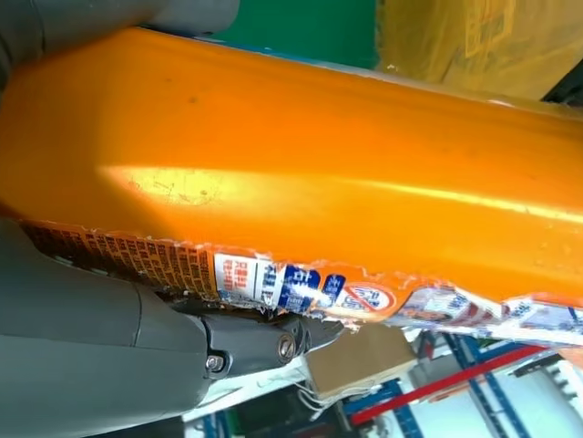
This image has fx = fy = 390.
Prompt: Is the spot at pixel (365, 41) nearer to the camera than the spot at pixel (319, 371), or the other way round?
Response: The spot at pixel (365, 41)

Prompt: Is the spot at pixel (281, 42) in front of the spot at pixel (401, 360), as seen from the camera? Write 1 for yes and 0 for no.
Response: 1

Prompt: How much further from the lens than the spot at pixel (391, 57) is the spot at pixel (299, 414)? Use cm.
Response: 154.6 cm

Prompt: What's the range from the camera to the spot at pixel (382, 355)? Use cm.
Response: 75.7 cm

